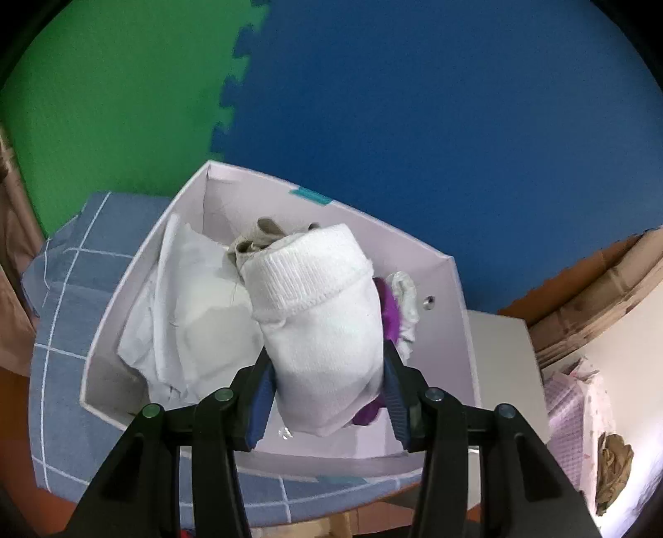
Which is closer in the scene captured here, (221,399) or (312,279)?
(221,399)

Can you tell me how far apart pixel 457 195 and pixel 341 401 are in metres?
0.416

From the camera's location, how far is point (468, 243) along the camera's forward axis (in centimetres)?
49.6

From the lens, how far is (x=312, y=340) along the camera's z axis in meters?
0.092

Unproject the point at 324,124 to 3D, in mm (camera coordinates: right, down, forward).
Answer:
(-7, -207, 293)

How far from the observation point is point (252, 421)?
6.6cm

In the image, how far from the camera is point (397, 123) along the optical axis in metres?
0.285

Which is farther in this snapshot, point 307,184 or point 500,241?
point 500,241

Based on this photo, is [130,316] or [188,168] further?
[188,168]

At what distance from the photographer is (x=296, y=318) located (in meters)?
0.090

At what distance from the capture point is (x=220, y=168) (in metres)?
0.206

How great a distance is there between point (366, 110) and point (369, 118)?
12mm

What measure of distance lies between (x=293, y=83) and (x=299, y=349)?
30.6cm

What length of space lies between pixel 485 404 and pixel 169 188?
0.695 meters

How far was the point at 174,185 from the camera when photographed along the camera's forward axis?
0.345 m

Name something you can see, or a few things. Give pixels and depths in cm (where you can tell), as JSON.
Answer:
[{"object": "beige garment", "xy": [257, 244]}, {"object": "open white shoe box", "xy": [452, 331], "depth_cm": 25.7}]

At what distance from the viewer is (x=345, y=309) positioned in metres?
0.094

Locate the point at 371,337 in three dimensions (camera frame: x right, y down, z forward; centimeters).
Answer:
(1.7, 2.3, 9.8)
